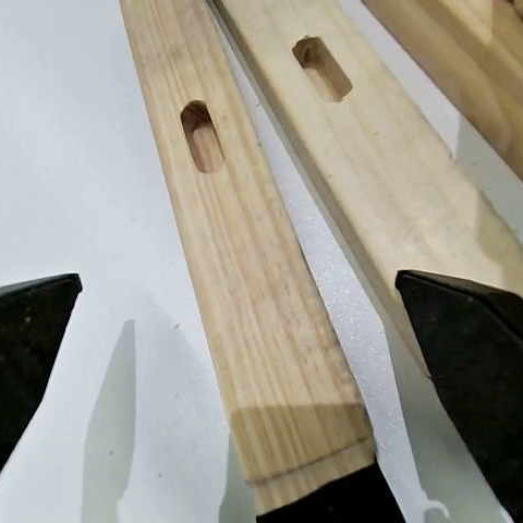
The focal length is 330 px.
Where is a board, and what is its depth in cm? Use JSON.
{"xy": [291, 398], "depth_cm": 9.5}
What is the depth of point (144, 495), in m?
0.11
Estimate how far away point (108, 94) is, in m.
0.17
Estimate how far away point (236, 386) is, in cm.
9.9
